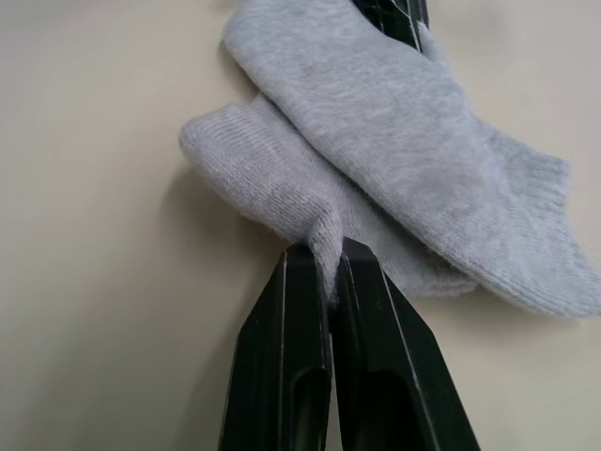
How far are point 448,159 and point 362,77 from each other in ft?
0.147

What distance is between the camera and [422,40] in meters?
0.155

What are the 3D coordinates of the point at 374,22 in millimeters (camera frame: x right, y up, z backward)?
(32, 86, -159)

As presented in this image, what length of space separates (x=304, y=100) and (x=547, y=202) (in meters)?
0.084

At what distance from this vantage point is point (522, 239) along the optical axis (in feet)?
0.341

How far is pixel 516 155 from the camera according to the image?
0.410ft

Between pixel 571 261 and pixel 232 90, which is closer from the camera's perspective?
pixel 571 261

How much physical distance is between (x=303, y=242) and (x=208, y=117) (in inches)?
2.01

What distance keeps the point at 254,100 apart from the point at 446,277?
89 mm

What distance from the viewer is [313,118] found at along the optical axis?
12.2cm

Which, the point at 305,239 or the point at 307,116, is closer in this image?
the point at 305,239

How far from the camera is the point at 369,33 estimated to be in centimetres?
14.9

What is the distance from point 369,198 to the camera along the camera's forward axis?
0.364ft

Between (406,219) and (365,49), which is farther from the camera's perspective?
(365,49)

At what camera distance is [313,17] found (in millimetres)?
149

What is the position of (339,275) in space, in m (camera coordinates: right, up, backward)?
(0.008, -0.011, -0.074)

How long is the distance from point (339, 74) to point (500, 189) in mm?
67

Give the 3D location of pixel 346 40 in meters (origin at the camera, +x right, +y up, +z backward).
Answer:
(0.018, 0.070, -0.144)

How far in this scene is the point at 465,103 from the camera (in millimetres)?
132

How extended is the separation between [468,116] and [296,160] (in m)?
0.064

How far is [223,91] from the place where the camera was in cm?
14.3
